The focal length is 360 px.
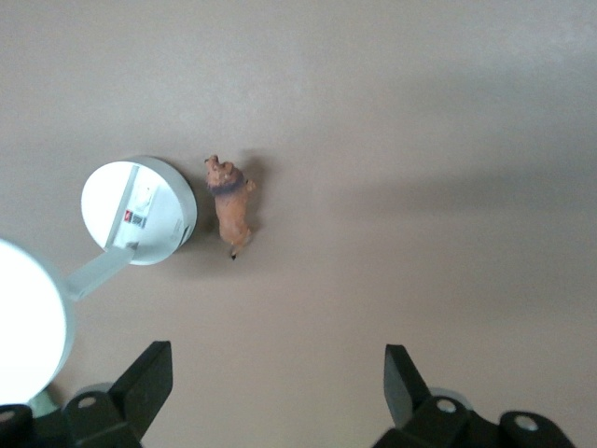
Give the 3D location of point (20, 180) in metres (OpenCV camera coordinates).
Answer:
(-0.336, -0.057, 0.428)

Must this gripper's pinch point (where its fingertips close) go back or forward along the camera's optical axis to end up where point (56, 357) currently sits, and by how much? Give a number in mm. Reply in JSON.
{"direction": "forward", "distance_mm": 62}

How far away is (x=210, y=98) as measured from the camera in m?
0.37

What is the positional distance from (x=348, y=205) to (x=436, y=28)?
185 mm

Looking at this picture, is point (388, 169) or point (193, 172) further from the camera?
point (193, 172)

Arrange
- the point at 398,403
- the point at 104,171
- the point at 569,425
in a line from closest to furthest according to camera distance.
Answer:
1. the point at 398,403
2. the point at 104,171
3. the point at 569,425

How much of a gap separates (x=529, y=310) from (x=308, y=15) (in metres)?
0.39

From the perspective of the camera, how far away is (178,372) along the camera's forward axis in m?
0.50

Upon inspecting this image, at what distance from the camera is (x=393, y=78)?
13.56 inches

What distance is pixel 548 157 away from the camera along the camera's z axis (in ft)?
1.16

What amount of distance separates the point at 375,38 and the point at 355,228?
0.19 metres

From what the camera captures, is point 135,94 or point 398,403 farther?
point 135,94

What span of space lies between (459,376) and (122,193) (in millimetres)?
453

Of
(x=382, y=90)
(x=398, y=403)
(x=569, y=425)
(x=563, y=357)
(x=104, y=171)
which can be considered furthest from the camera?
(x=569, y=425)

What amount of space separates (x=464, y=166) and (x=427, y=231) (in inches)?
2.99

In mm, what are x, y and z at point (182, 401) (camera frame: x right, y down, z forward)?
(-173, 252, 522)

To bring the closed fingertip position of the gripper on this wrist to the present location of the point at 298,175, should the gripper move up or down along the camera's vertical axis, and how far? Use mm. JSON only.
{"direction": "up", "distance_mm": 118}

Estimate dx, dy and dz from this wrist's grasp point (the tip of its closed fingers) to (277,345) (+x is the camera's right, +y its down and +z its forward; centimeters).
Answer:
(-2.1, 9.0, 30.3)

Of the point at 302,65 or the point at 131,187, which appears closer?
the point at 302,65

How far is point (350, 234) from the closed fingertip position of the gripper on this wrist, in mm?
254

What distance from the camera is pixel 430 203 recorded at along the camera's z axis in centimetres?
38.1

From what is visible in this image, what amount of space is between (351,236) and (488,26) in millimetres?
236

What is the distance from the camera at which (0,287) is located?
8.40 inches

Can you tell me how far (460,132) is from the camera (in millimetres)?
354

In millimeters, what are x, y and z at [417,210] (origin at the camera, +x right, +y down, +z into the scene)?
(124, -19, 385)

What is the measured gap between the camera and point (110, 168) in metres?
0.37

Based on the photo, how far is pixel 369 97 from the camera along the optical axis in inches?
13.89
